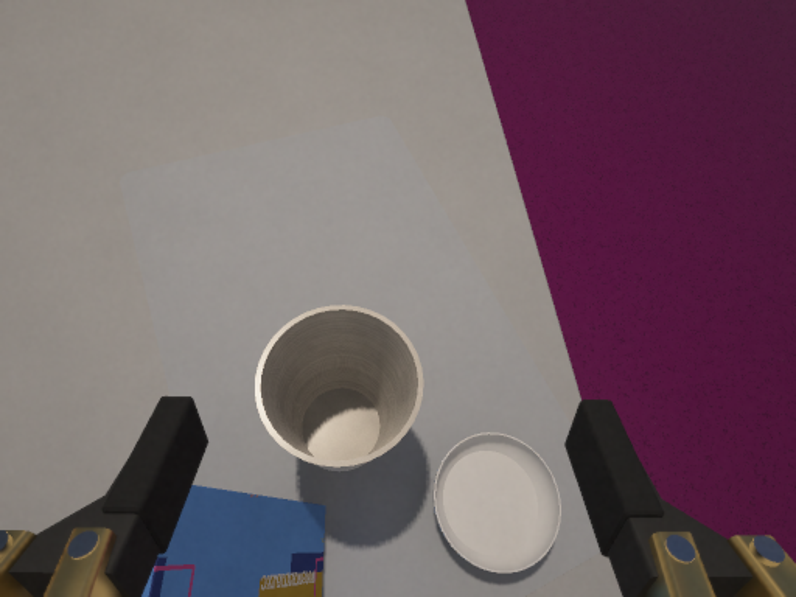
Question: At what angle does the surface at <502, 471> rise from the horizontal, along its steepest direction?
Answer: 0°

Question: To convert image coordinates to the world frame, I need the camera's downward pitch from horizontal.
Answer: 61°

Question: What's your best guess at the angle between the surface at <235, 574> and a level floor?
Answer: 65°

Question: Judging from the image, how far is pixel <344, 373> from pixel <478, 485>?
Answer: 13 cm

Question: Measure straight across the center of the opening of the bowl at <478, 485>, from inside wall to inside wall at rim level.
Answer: 9 cm

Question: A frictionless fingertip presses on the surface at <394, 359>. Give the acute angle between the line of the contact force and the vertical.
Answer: 83°

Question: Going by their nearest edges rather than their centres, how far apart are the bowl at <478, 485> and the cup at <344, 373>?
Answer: 4 cm

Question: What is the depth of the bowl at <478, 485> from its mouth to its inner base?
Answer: 2 cm

